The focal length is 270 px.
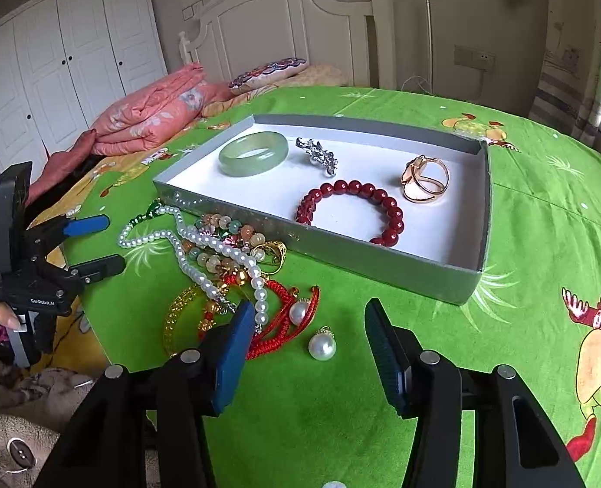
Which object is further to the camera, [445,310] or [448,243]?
[448,243]

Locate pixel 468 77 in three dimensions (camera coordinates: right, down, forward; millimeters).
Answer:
(680, -679, 775)

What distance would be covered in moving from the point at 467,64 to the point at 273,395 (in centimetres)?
122.1

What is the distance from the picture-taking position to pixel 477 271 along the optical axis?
10.7 centimetres

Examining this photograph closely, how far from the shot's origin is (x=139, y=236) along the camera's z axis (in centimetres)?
23.1

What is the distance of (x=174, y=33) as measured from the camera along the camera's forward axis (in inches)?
57.38

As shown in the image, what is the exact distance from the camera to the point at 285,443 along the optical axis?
0.317 ft

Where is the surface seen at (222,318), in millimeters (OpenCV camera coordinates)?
(-47, 44, 151)

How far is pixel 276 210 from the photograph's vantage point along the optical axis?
21.4 centimetres

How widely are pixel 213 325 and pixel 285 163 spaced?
7.15 inches

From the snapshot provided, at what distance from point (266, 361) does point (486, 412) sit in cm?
10.5

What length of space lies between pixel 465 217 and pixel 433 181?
0.158 feet

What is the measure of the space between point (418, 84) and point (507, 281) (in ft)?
3.572

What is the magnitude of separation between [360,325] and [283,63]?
3.876 feet

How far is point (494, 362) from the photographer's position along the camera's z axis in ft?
0.331

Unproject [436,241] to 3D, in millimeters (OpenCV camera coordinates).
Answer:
(91, -1, 163)

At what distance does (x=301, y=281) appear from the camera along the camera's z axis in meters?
0.163

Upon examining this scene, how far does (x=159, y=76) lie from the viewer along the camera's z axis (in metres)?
1.773

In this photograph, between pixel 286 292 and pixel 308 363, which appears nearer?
pixel 308 363

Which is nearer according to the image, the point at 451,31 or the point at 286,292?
the point at 286,292

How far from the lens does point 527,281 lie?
0.126m

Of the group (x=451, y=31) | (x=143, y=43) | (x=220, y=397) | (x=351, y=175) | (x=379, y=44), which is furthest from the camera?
(x=143, y=43)

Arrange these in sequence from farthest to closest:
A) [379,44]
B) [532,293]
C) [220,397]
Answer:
[379,44] → [532,293] → [220,397]
